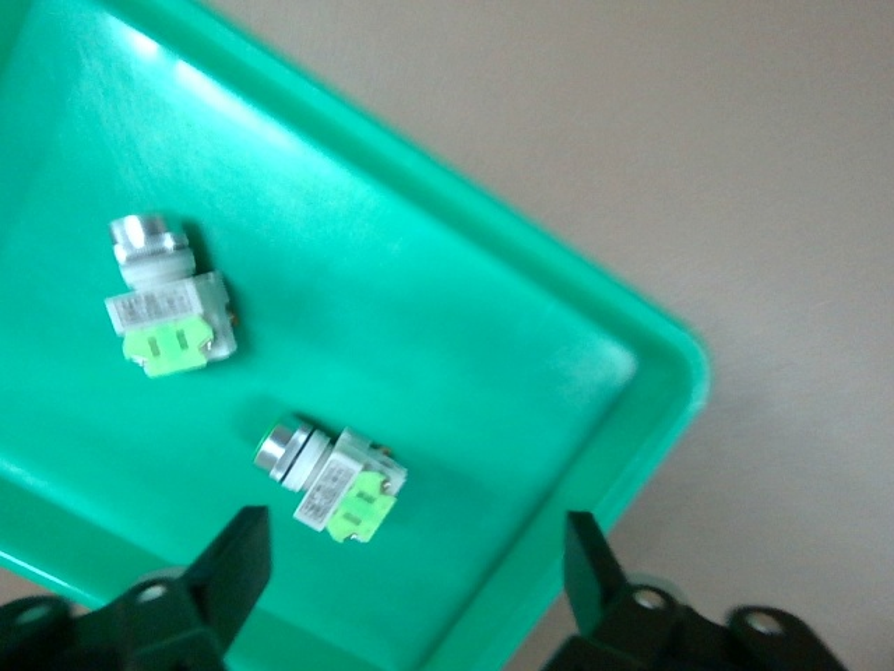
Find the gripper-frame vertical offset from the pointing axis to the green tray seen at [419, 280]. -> up 0.082 m
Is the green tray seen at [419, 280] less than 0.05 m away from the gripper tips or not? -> no
